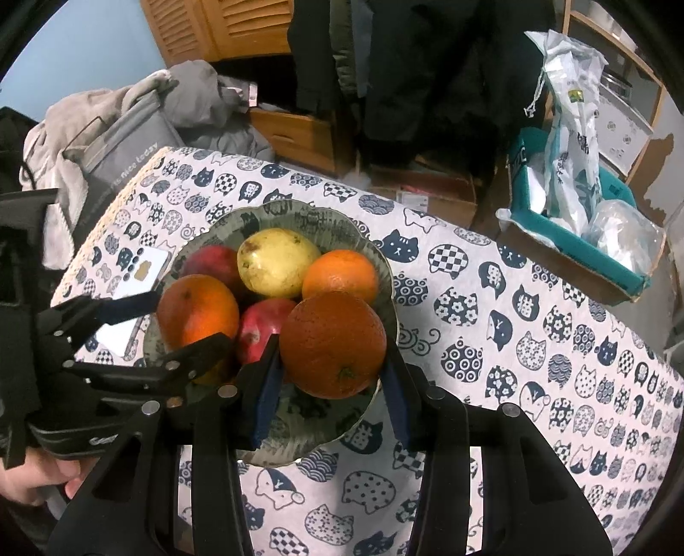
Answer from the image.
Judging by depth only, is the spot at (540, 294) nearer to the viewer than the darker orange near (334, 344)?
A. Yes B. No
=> B. No
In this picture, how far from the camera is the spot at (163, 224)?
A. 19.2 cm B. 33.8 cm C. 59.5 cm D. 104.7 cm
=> B. 33.8 cm
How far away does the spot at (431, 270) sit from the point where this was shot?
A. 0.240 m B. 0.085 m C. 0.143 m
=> A. 0.240 m
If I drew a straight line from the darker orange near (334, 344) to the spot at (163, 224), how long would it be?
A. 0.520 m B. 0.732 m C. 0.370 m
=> C. 0.370 m
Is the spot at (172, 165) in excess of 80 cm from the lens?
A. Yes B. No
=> B. No
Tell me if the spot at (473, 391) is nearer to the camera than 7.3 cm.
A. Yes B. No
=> B. No
